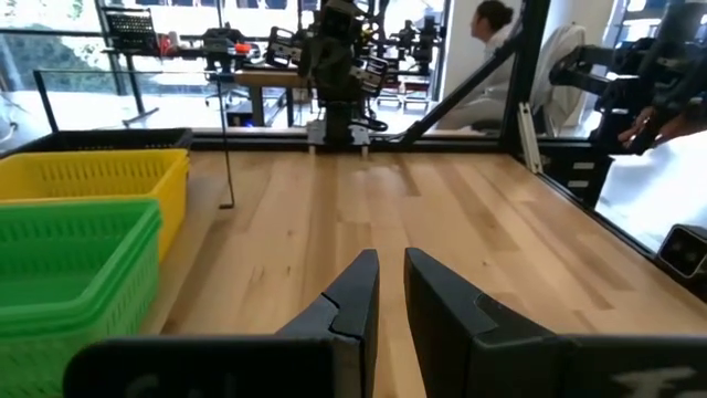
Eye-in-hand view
Operator: How far away does point <34, 297> sit from the point where this was shot, in inches? Roughly is fine. Leave out the unit.
Robot: 11
Operator: How far away does point <428, 178> sit from the point where this was shot, in inches? Roughly is fine. Leave out the unit.
Robot: 25
Operator: How far away does point <449, 221> sit from the point where this was shot, in inches? Roughly is fine. Leave out the unit.
Robot: 19
Operator: How far away does point <372, 198> sit from the point where this was shot, in inches? Roughly is fine. Leave out the unit.
Robot: 22
